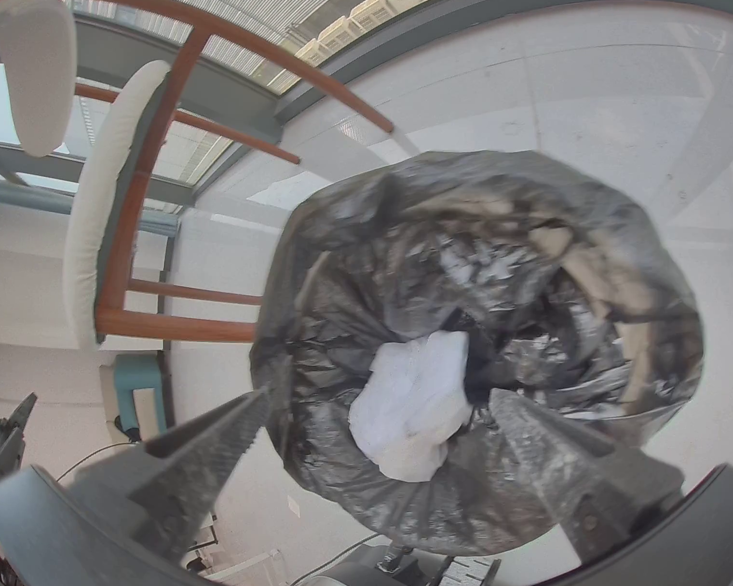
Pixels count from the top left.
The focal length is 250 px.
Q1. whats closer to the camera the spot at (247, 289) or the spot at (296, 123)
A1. That's the spot at (296, 123).

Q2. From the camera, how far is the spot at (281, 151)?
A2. It's roughly 0.616 m from the lens.

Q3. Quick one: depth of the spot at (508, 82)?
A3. Maybe 0.295 m.

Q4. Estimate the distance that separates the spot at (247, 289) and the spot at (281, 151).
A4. 0.486 m

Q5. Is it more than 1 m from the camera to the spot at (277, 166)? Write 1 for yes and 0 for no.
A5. 0

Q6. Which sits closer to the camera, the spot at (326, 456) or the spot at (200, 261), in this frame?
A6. Going with the spot at (326, 456).

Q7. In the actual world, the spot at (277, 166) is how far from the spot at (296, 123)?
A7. My estimate is 0.163 m.

